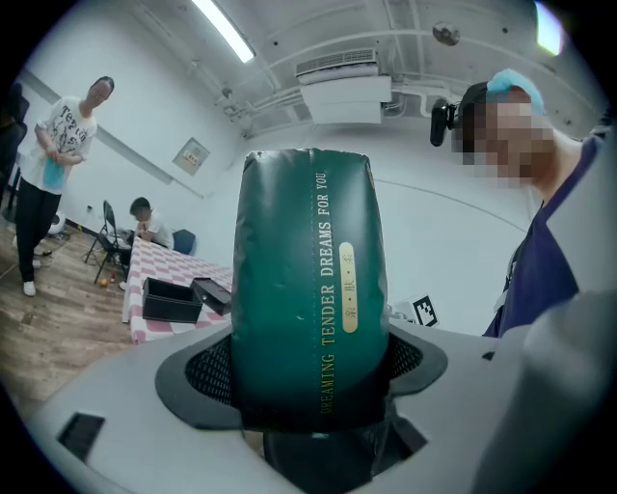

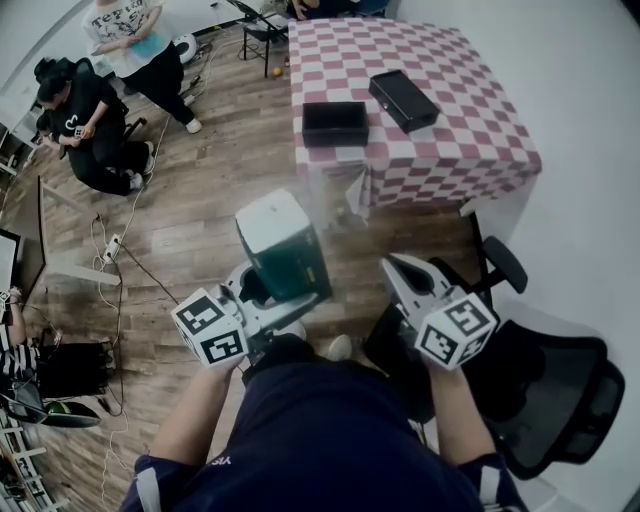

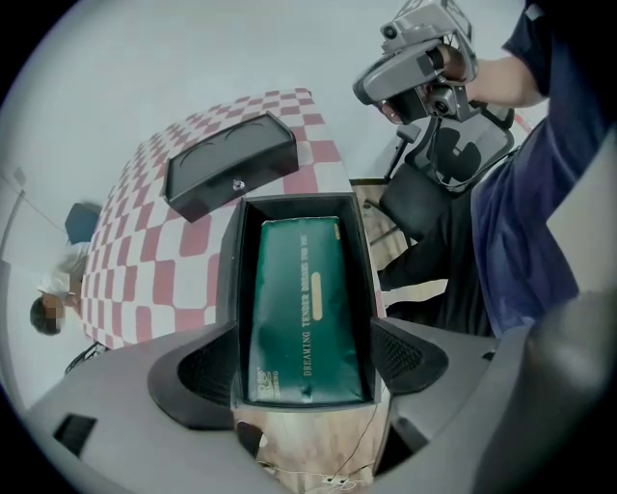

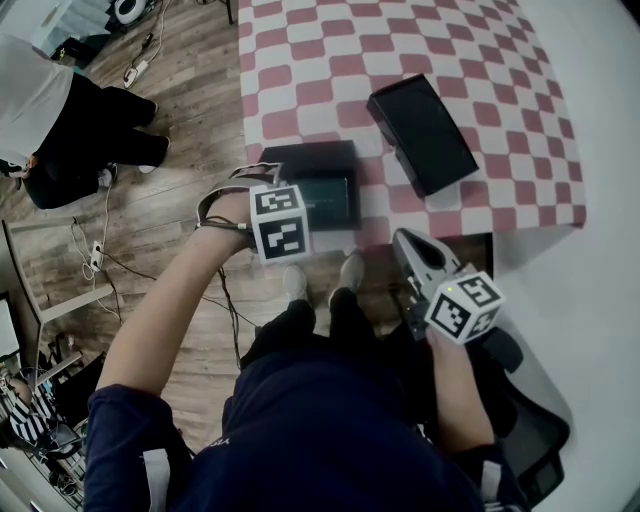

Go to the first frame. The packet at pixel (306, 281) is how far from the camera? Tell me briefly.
Somewhere near 0.07 m.
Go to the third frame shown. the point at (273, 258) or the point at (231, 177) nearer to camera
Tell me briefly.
It's the point at (273, 258).
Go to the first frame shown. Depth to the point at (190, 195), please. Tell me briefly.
I'd estimate 2.12 m.
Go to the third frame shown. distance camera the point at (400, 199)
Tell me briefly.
That's 0.60 m.
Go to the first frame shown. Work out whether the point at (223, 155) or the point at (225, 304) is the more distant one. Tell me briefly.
The point at (223, 155) lies farther out.
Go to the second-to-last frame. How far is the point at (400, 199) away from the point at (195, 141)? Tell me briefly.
They're about 0.86 m apart.
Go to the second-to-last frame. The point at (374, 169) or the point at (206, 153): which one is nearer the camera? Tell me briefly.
The point at (206, 153), it seems.
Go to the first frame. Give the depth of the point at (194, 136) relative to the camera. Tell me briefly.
The point at (194, 136) sits about 1.77 m away.
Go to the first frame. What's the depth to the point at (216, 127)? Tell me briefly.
I'd estimate 2.00 m.
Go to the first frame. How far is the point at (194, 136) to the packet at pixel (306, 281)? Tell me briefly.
3.24 m
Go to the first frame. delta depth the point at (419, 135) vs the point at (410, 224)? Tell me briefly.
Just about 0.15 m.
